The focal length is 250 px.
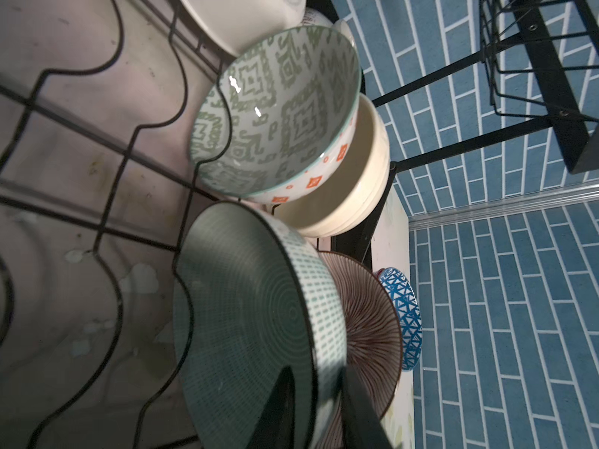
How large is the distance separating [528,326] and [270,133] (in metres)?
0.698

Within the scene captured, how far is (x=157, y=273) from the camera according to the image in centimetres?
15.6

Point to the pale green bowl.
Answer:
[252,311]

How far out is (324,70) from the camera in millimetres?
180

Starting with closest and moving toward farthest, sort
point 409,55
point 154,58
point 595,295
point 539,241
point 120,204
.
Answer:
1. point 120,204
2. point 154,58
3. point 409,55
4. point 595,295
5. point 539,241

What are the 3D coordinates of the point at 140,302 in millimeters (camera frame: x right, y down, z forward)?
(-89, 41, 147)

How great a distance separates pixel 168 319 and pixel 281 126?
0.505 feet

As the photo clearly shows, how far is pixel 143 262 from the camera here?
0.152 meters

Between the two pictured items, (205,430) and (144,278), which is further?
(144,278)

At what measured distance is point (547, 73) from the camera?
0.214 metres

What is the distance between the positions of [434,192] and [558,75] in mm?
547

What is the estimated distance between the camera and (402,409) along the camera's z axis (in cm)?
47.2

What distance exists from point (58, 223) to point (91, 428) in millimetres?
91

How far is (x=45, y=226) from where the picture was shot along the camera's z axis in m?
0.123

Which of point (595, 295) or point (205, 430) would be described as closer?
point (205, 430)

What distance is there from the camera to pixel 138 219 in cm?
15.4

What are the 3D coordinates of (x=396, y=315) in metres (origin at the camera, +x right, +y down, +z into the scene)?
(0.059, 0.052, 0.148)

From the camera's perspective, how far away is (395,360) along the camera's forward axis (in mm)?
141
